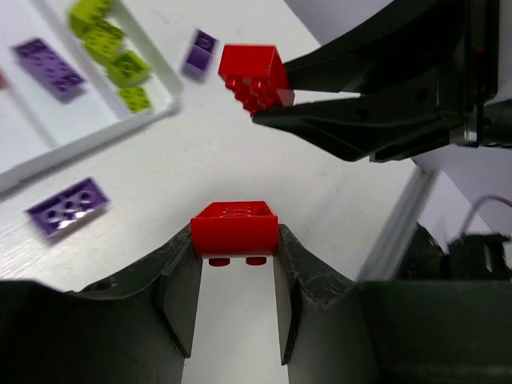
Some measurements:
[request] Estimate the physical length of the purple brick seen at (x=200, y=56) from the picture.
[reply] It comes to about 5.5cm.
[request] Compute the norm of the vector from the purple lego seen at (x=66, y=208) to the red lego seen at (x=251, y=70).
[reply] 22.5cm or so.
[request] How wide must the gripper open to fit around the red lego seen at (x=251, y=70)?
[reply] Something like 3.9cm.
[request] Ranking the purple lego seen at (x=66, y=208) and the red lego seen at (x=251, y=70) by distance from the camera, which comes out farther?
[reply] The more distant is the purple lego.
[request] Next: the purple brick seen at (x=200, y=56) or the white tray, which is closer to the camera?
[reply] The white tray sits closer.
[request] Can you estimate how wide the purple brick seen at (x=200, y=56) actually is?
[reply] My estimate is 2.8cm.
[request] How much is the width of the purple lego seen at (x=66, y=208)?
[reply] Roughly 3.3cm.
